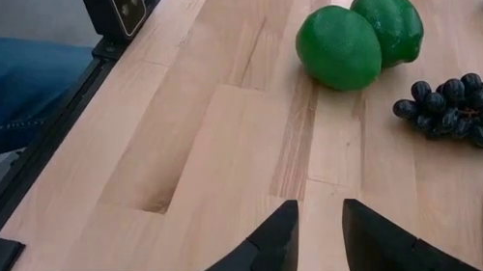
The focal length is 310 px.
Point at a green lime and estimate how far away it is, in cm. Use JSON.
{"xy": [338, 46], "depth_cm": 26.1}
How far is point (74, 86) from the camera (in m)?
0.255
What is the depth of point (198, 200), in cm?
22.2
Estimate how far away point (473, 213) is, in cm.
25.6
